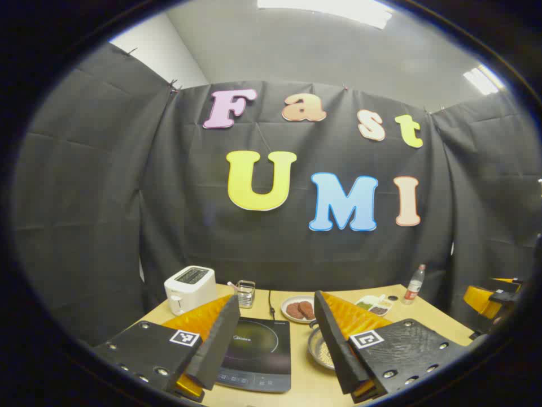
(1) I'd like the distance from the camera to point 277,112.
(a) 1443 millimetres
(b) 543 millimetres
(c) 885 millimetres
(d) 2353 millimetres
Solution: (c)
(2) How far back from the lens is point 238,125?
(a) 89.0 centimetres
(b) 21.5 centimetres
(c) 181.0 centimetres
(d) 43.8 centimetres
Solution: (a)
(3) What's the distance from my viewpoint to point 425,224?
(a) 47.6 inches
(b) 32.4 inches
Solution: (b)
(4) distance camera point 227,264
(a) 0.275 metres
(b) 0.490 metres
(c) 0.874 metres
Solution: (c)
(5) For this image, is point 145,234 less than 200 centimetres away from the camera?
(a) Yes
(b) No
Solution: (a)
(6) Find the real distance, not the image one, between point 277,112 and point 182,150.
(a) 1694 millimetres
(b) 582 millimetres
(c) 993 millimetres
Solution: (b)
